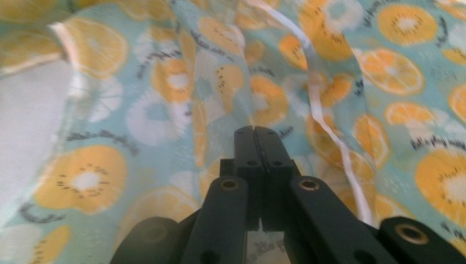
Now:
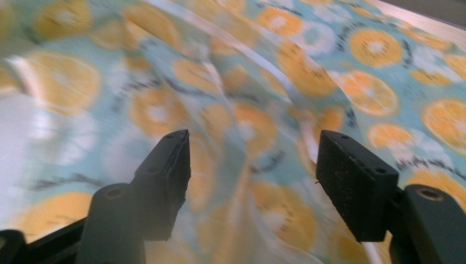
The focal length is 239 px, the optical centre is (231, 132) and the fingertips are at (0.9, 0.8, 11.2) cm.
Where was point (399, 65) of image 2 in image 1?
[431, 43]
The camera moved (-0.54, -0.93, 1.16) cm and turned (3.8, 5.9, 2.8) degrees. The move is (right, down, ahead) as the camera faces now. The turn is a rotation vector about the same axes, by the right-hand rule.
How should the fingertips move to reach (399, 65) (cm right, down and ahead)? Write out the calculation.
In image 1: (431, 43)
Lens distortion: small
Corrected for the turn = (431, 43) rotated by (-3.8, -5.9, -2.8) degrees = (385, 58)
Shift in x = 385 - 399 = -14 px
Pixels from centre = 385 - 231 = 154 px
Depth = (focal length * move right - pixels from centre * move ahead) / shift = (239 * (-0.54) - 154 * 1.16) / (-14) = (-129.06 - 178.64) / (-14) = -307.7 / (-14) = 22.0 cm
Right of the camera = (x - centre x) * depth / focal length = (399 - 231) * 22.0 / 239 = 15.5 cm
Down from the camera = (y - centre y) * depth / focal length = (65 - 132) * 22.0 / 239 = -6.2 cm
From the fingertips = (right, down, depth) - fingertips = (15.5, -6.2, 22.0) - (0.9, 0.8, 11.2) = (14.6, -7.0, 10.8) cm
Would closing now pinch that exact spot? no
